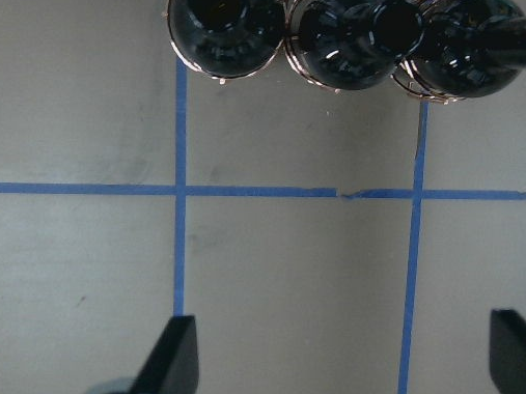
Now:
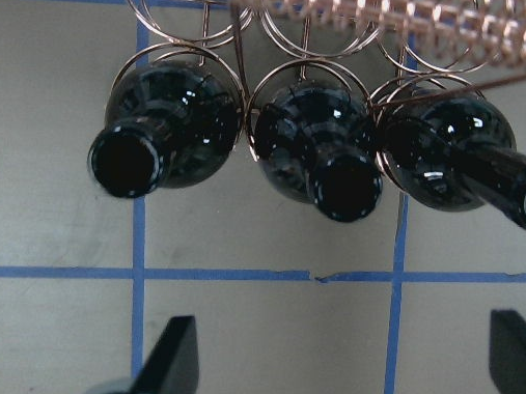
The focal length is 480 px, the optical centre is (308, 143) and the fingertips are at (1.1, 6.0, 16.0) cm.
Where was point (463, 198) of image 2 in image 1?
[487, 75]
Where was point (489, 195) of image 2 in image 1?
[511, 56]
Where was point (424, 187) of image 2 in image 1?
[450, 74]
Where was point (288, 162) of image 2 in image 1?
[334, 46]
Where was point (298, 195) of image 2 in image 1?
[339, 81]
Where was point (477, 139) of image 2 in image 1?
[495, 19]
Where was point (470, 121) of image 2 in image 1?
[488, 7]
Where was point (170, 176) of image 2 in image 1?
[225, 61]
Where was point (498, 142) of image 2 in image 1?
[513, 17]
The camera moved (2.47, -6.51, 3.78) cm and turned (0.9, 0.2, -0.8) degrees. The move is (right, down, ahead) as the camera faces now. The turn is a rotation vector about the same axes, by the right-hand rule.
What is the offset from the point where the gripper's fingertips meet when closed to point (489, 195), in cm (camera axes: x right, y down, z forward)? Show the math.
In image 1: (511, 56)
Lens distortion: small
Without the rotation = (511, 56) rotated by (-0.9, -0.2, 0.8) degrees = (510, 67)
Shift in y = 67 − 195 = -128 px
Pixels from centre = 67 − 143 = -76 px
Depth = (focal length × move down − pixels from centre × move ahead) / shift = (480 × (-6.51) − (-76) × 3.78) / (-128) = (-3124.8 − (-287.28)) / (-128) = -2837.52 / (-128) = 22.2 cm
Right of the camera = (x − centre x) × depth / focal length = (489 − 308) × 22.2 / 480 = 8.4 cm
Down from the camera = (y − centre y) × depth / focal length = (195 − 143) × 22.2 / 480 = 2.4 cm
From the fingertips = (right, down, depth) − fingertips = (8.4, 2.4, 22.2) − (1.1, 6.0, 16.0) = (7.3, -3.6, 6.2) cm
Between the fingers? no
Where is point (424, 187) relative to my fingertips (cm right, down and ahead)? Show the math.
In image 1: (450, 74)
Lens distortion: small
Without the rotation = (450, 74) rotated by (-0.9, -0.2, 0.8) degrees = (449, 84)
Shift in y = 84 − 187 = -103 px
Pixels from centre = 84 − 143 = -59 px
Depth = (focal length × move down − pixels from centre × move ahead) / shift = (480 × (-6.51) − (-59) × 3.78) / (-103) = (-3124.8 − (-223.02)) / (-103) = -2901.78 / (-103) = 28.2 cm
Right of the camera = (x − centre x) × depth / focal length = (424 − 308) × 28.2 / 480 = 6.8 cm
Down from the camera = (y − centre y) × depth / focal length = (187 − 143) × 28.2 / 480 = 2.6 cm
From the fingertips = (right, down, depth) − fingertips = (6.8, 2.6, 28.2) − (1.1, 6.0, 16.0) = (5.7, -3.4, 12.2) cm
Between the fingers? no
